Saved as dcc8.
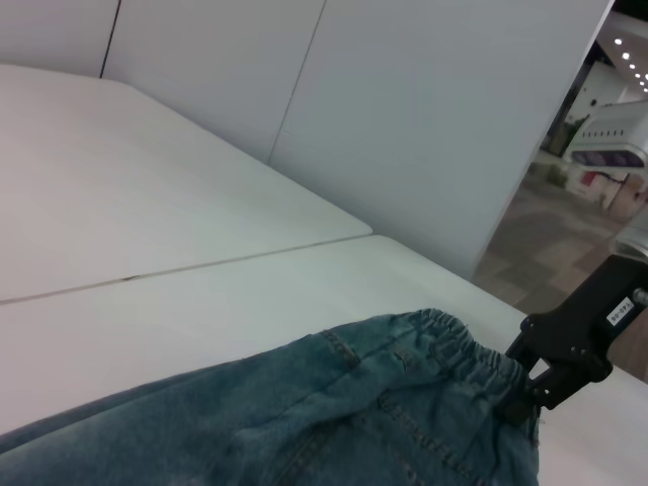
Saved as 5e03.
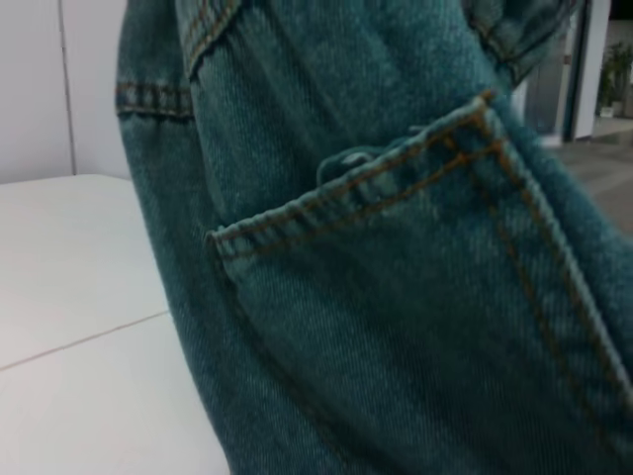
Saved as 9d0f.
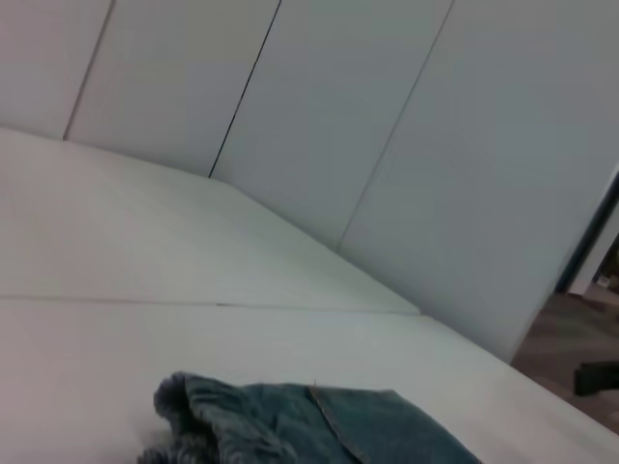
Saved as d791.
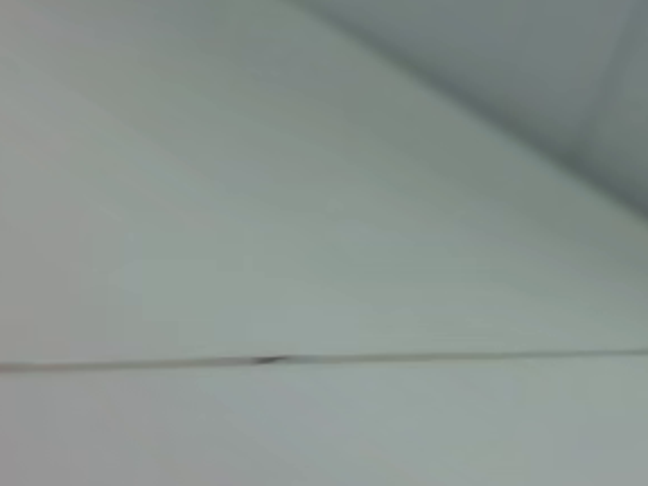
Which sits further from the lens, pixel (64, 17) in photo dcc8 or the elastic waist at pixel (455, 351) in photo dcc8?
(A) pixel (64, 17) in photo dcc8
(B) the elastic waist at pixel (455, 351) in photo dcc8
(A) pixel (64, 17) in photo dcc8
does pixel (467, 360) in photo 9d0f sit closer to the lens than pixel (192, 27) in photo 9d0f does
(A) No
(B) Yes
(B) Yes
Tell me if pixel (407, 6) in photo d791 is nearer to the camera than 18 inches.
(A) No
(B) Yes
(A) No
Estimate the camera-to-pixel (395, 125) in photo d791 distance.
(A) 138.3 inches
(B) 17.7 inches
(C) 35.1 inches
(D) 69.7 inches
(C) 35.1 inches
